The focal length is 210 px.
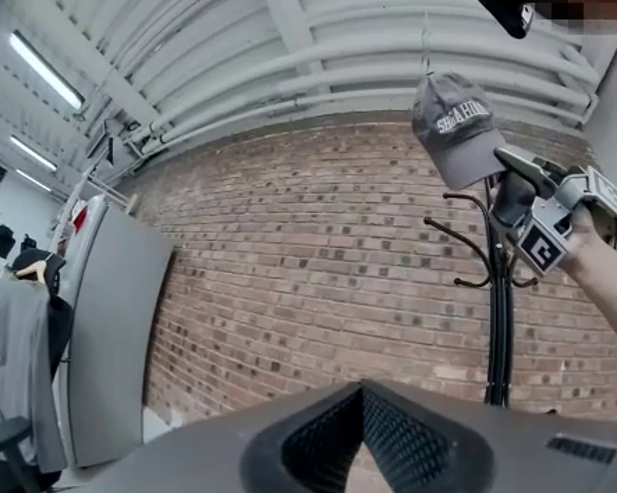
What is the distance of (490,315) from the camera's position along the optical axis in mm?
358

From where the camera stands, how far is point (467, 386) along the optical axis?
0.49 m

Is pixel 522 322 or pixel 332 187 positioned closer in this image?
pixel 522 322

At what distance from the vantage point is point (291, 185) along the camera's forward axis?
3.991 feet

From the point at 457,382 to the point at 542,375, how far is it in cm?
35.8

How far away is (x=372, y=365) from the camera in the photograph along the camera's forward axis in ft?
2.21

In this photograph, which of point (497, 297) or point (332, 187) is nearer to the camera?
point (497, 297)

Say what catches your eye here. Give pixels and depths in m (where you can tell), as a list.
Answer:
- cap (457, 131)
- stand (499, 326): 0.330 m

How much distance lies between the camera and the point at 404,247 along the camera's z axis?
0.81 m

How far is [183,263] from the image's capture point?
4.408 feet

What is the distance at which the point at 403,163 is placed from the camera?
3.256ft

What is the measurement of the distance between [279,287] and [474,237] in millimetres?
890

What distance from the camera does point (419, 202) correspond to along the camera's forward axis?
0.86 m

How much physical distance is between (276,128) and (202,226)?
0.88m

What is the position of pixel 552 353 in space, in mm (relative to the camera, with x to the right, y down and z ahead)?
(885, 375, 382)

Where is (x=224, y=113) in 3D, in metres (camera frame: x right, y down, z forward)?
(-0.697, -1.057, 1.592)

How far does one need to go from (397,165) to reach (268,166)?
0.81 m

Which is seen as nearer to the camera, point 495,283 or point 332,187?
point 495,283
